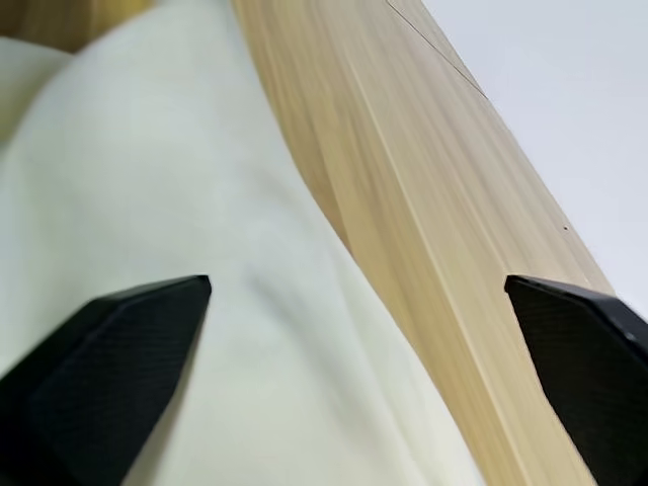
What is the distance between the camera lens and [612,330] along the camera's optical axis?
5.8 centimetres

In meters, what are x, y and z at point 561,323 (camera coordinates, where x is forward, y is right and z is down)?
(0.073, 0.055, 0.015)

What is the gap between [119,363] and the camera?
0.064 m

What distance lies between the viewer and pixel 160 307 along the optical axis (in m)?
0.075

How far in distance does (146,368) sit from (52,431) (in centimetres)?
2.3

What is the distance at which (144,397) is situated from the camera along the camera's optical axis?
7.1 cm

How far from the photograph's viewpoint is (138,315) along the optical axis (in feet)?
0.221

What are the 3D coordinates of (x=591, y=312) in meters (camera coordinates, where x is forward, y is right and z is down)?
(0.063, 0.054, 0.011)

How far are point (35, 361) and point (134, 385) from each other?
0.020 m

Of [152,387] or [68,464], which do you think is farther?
[152,387]

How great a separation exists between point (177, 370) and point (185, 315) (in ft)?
0.049

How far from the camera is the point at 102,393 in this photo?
0.197ft

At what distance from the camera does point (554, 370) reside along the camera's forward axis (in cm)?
7.6

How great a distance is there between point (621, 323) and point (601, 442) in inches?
0.97

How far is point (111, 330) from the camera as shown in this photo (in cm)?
6.0

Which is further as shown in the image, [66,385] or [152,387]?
[152,387]

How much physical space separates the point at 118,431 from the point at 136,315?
0.079 feet

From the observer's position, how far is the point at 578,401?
0.067 meters

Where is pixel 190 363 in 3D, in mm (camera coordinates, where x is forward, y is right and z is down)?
(98, -44, 33)
